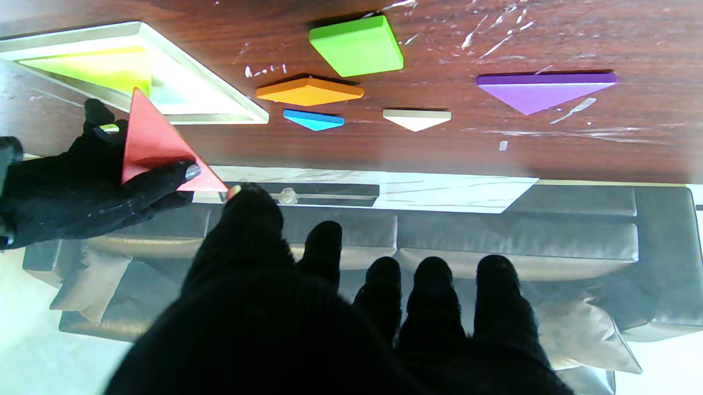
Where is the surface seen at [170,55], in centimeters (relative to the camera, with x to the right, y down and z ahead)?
(-13.0, -9.8, 21.1)

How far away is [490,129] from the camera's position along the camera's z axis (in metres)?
0.33

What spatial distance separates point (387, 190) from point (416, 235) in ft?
0.37

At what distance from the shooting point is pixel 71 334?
2.438 ft

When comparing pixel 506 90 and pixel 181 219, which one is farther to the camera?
pixel 181 219

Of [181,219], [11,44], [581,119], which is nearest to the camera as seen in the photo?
[11,44]

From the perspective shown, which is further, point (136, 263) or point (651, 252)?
point (136, 263)

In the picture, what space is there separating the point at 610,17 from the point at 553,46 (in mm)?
32

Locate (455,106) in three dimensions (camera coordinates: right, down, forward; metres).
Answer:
(0.095, -0.082, 0.283)

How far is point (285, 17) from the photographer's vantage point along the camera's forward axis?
18.1 centimetres

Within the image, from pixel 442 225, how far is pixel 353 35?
0.51 meters

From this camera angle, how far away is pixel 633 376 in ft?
1.70

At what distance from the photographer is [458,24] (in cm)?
17.6

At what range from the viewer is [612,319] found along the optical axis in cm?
54.0

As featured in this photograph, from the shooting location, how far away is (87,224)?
9.04 inches

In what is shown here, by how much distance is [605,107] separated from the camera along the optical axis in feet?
0.87

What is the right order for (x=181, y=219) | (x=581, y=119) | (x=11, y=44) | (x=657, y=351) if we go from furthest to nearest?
(x=181, y=219)
(x=657, y=351)
(x=581, y=119)
(x=11, y=44)

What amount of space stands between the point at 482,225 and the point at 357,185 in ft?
0.88

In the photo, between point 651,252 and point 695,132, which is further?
point 651,252

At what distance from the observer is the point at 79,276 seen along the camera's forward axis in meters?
0.76

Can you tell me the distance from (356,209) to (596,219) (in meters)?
0.47

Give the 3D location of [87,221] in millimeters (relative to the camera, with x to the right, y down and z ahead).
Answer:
(-206, 22, 229)

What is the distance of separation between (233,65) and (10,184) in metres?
0.17
